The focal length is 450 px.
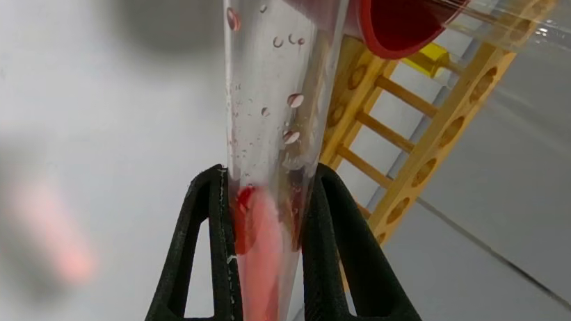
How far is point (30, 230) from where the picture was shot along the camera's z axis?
0.204 metres

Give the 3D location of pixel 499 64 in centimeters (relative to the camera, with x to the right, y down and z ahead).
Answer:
(11.6, -5.2, 27.0)

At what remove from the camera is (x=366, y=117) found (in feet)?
1.143

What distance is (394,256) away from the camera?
1.730 feet

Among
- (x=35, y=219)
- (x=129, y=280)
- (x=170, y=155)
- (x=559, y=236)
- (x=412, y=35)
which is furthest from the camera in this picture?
(x=559, y=236)

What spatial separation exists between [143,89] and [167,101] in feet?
0.058

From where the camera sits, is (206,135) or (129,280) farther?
(129,280)

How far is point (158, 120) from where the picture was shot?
229 mm

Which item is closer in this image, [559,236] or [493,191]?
[559,236]

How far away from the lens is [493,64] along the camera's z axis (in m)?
0.262

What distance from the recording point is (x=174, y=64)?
217 millimetres

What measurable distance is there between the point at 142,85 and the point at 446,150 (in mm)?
188

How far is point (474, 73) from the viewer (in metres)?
0.259

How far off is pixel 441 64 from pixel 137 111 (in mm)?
178

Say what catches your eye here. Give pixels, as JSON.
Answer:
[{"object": "red liquid", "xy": [259, 276]}]

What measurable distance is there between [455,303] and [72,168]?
42.3cm

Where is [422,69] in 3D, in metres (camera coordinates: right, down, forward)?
(0.079, -0.053, 0.282)

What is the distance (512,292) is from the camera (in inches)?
17.94
